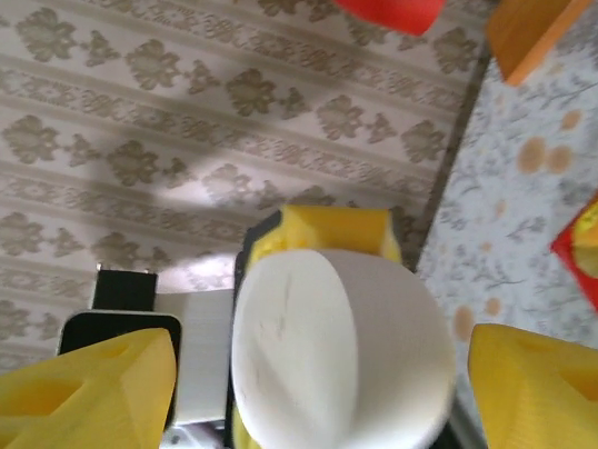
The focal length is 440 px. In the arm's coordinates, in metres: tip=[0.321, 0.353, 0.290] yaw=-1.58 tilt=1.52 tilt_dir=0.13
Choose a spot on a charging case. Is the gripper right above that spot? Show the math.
Charging case: pixel (340, 343)
Going straight down, the gripper lands at: (322, 347)
Error right in the image ≈ 0.019 m
Error up in the image ≈ -0.014 m
Image right, in the arm's axes = (cos(yaw), sin(yaw)) = (cos(-1.58), sin(-1.58)) = (-0.009, -1.000)
Image up, in the arm's axes = (-sin(yaw), cos(yaw)) = (1.000, -0.009)
Move = error right × image right + error up × image up = 0.019 × (-0.009, -1.000) + (-0.014) × (1.000, -0.009) = (-0.014, -0.019) m
Target = tip + move = (0.321, 0.353) + (-0.014, -0.019) = (0.307, 0.334) m
Length of the move = √((-0.014)² + (-0.019)²) = 0.024 m
Lined up (within 0.02 m)? 0.024 ≥ 0.02, so no
